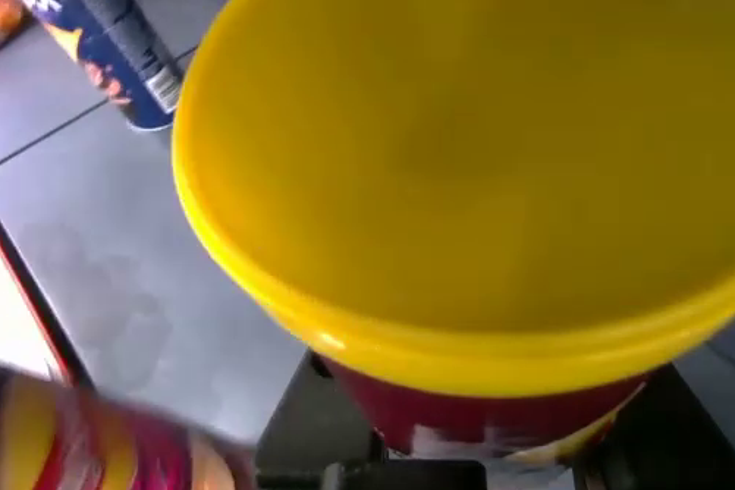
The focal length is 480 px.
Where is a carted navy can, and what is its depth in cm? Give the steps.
Location: (94, 19)
Edges: (83, 65), (142, 14)
Size in the image = sqrt((142 - 83)**2 + (65 - 14)**2) = 78 px
Physical size ~ 5.8 cm
Distance = focal length * physical size / size in the image = 480 * 5.8 / 78 = 35.7 cm
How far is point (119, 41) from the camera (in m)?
0.345
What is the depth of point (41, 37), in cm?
52.2
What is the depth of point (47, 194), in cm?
39.4
